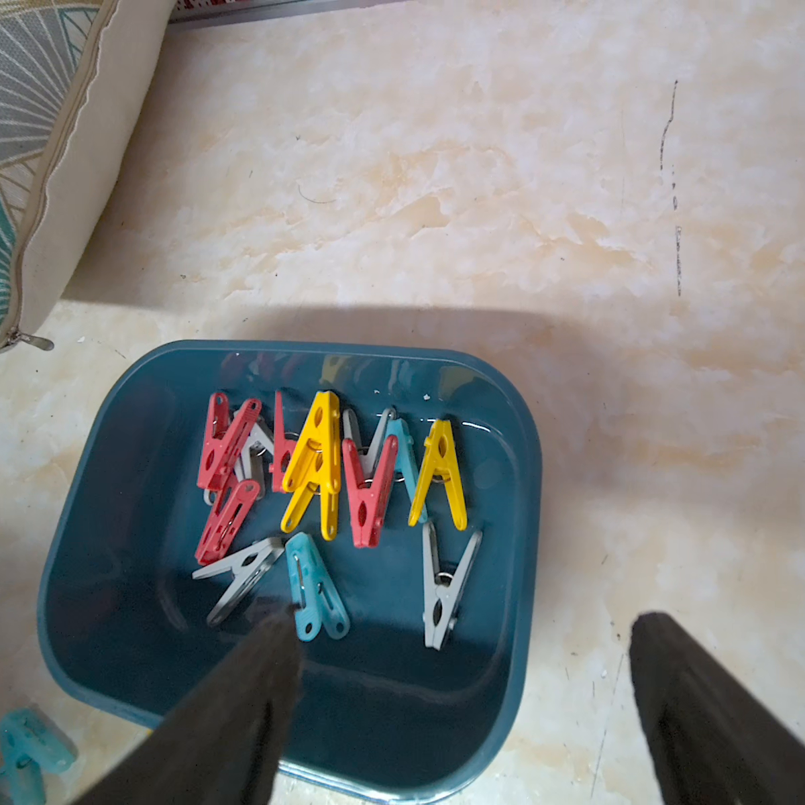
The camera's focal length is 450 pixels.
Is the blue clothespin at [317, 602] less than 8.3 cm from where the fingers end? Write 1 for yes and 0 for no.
0
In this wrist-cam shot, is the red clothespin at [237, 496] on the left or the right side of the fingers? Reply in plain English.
left
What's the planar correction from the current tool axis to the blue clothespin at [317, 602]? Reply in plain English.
You'd move 7.5 cm to the left and 10.9 cm down.
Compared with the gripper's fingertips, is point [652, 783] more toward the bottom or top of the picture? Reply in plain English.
Point [652, 783] is closer to the bottom edge than the gripper's fingertips.
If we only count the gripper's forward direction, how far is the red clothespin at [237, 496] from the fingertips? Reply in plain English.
About 15.0 cm, forward only.
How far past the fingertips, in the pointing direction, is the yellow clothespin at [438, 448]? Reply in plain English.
15.0 cm.
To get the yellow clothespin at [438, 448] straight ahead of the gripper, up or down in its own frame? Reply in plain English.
It's down.
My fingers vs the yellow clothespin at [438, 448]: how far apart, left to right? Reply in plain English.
1.1 cm to the left, approximately.
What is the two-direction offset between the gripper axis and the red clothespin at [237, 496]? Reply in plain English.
The sideways and vertical offset from the gripper's axis to the red clothespin at [237, 496] is 13.1 cm to the left and 7.9 cm down.
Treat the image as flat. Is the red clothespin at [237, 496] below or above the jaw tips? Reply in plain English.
The red clothespin at [237, 496] appears above the jaw tips in the image.
